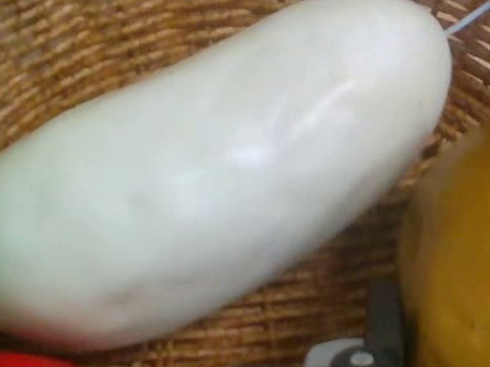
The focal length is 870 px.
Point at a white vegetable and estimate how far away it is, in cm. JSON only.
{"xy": [171, 193], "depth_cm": 18.5}
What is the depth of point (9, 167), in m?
0.19
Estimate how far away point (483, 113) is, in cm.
25.5
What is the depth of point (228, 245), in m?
0.19
